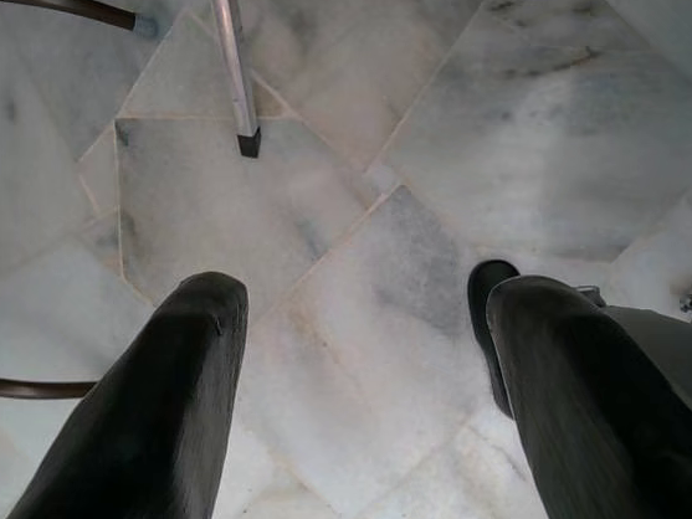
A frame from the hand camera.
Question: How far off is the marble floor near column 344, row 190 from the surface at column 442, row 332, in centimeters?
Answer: 21.1 centimeters or so.

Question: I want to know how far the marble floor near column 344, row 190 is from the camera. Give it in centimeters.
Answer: The camera is 61.7 centimeters from the marble floor near column 344, row 190.

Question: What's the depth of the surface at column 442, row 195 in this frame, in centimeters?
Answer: The camera is 60.8 centimeters from the surface at column 442, row 195.

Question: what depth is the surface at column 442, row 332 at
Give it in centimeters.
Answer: Around 61.2 centimeters.

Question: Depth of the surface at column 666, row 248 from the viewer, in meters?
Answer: Estimated at 0.592 meters.

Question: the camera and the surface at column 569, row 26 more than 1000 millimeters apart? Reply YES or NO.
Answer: NO

